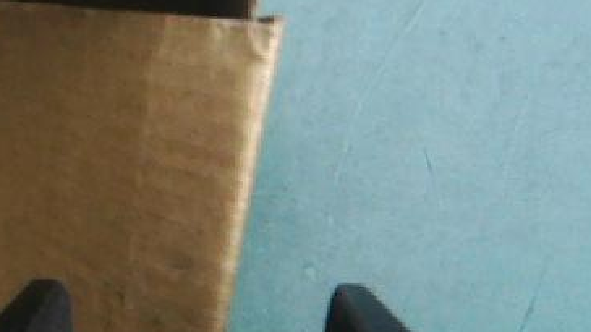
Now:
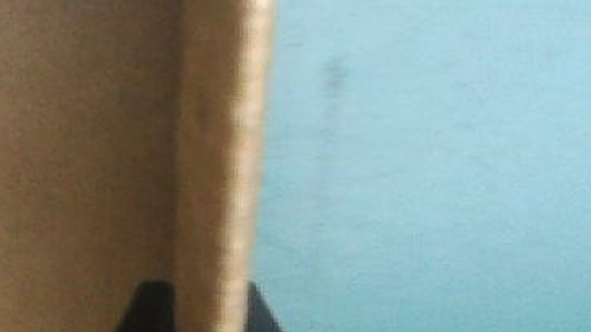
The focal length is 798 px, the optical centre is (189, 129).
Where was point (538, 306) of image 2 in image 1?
out of view
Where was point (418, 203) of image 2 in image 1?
out of view
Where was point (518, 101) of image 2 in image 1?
out of view
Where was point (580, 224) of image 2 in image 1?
out of view
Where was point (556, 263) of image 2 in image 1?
out of view
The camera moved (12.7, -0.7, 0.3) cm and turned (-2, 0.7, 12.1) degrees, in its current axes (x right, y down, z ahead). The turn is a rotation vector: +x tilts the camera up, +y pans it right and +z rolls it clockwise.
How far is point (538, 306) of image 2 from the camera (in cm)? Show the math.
Same point in image 1: out of view, so can't triangulate
Depth by eye ≈ 25.9 cm
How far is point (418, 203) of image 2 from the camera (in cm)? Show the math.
Same point in image 1: out of view, so can't triangulate
Depth by eye ≈ 25.1 cm
